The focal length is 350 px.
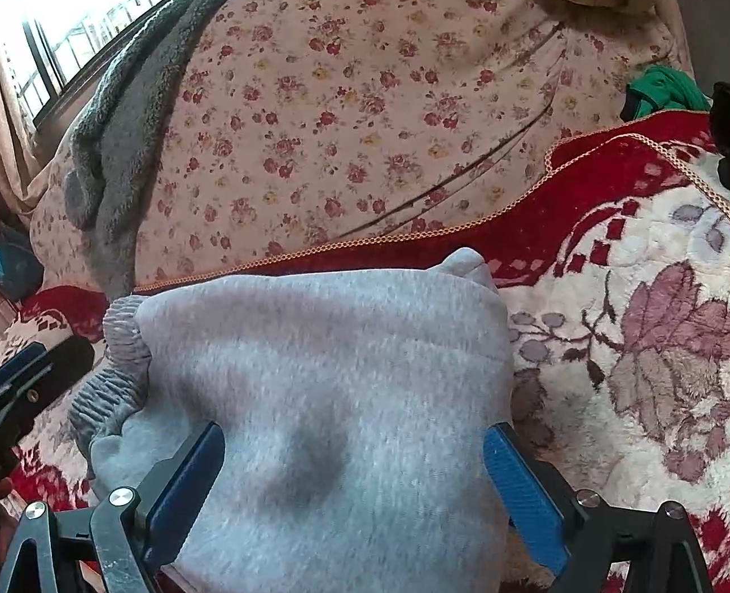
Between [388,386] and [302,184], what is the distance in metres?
0.417

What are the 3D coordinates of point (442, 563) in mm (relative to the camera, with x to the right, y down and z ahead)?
(32, 105, 106)

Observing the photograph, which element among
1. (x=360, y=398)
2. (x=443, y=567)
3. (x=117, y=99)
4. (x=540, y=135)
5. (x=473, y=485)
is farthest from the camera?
(x=117, y=99)

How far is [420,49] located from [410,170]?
0.687 feet

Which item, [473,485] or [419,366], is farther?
[419,366]

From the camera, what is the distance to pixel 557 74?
38.7cm

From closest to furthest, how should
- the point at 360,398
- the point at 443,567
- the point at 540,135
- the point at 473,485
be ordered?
the point at 443,567, the point at 473,485, the point at 360,398, the point at 540,135

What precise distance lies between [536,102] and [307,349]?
47.8 cm

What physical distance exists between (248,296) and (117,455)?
0.409 ft

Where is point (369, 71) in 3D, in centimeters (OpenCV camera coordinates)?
(0.9, -35.3, 45.9)

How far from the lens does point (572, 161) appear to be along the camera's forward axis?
0.369 meters

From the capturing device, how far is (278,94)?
0.483 m

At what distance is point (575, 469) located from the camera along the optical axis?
0.612 ft

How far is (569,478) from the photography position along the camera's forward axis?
7.19 inches

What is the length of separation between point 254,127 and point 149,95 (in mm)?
244

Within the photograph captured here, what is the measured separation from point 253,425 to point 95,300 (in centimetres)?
74.6

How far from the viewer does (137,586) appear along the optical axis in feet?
0.115

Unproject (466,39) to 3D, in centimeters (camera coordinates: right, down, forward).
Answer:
(15.9, -40.2, 41.2)

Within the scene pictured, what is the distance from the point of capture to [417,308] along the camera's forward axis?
0.598ft

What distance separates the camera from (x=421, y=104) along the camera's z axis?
0.466 metres

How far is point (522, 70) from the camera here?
0.412m

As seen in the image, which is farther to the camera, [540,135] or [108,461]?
[540,135]

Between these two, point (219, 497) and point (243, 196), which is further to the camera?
point (243, 196)
